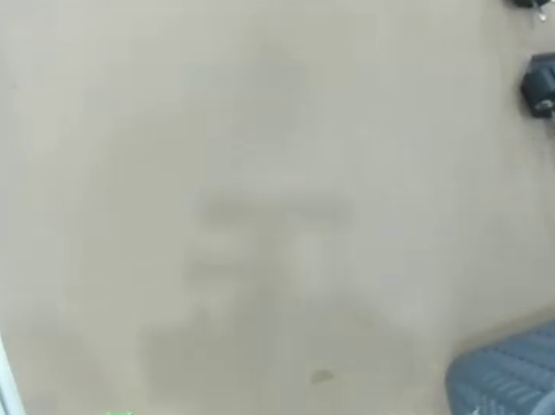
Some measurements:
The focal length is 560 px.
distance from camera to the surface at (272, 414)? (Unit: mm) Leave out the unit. 324
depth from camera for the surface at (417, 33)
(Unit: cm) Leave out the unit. 34.2
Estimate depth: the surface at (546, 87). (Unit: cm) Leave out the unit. 31.3
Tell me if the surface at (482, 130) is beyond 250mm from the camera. Yes
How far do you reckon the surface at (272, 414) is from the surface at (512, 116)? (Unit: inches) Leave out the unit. 9.6
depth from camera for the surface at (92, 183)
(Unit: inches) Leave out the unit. 12.9
